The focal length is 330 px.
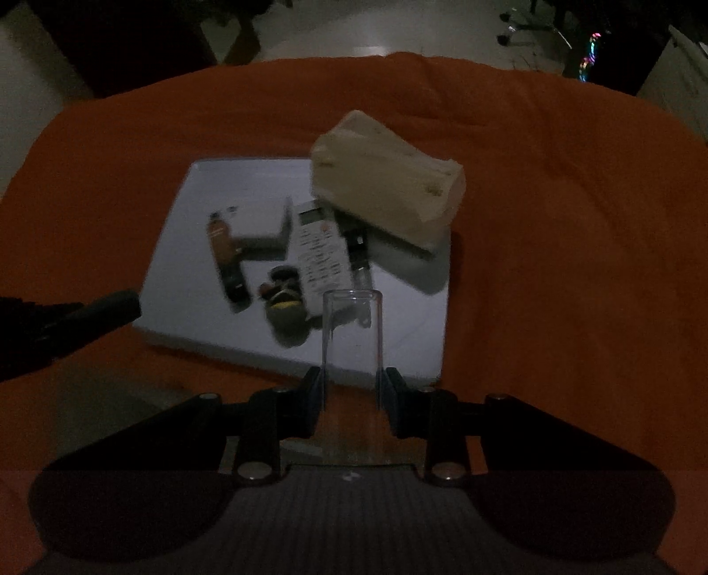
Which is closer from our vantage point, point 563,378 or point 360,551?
point 360,551

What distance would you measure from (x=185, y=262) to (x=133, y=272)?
0.407ft

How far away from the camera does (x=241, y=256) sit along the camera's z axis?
34.4 cm

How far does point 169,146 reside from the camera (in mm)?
478

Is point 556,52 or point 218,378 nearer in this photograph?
point 218,378

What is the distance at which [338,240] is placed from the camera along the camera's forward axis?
0.317 metres

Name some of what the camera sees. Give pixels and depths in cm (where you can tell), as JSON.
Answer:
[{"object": "remote control", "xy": [321, 252], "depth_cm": 31.4}, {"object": "tissue pack", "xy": [385, 194], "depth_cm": 26.9}, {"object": "clear plastic tube", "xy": [352, 336]}]

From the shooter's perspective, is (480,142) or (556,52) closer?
(480,142)

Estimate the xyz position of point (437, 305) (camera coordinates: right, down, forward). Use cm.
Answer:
(8.0, 0.5, 30.4)

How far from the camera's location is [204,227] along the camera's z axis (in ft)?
1.185

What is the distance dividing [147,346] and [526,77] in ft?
2.291

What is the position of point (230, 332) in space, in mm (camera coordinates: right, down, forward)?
(-125, 33, 319)

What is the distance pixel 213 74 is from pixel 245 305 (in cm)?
50.0

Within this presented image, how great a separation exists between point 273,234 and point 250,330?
0.324 feet

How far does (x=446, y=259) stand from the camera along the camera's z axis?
31.5 centimetres

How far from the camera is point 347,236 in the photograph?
321mm

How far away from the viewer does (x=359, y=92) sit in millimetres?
436

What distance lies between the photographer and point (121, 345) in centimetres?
35.8
